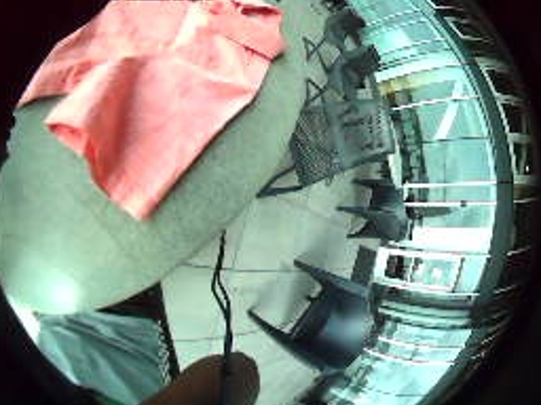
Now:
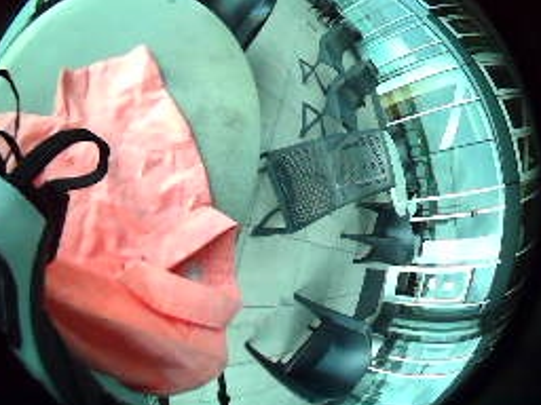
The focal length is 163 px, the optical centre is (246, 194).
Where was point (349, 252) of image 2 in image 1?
[345, 225]
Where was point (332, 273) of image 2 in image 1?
[330, 242]
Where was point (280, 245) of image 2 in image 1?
[283, 210]
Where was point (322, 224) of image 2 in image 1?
[320, 195]
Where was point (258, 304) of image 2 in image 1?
[262, 268]
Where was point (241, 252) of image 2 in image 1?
[247, 213]
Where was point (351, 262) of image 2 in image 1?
[346, 237]
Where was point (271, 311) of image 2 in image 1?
[274, 275]
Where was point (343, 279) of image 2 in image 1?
[339, 251]
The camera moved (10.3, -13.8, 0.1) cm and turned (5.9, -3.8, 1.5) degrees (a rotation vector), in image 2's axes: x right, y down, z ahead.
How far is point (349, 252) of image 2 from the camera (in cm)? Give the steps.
In image 1: (345, 225)
Lens distortion: too large to triangulate
Depth ≈ 157.0 cm
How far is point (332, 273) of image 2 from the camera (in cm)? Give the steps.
In image 1: (330, 242)
Lens distortion: too large to triangulate
Depth ≈ 138.9 cm
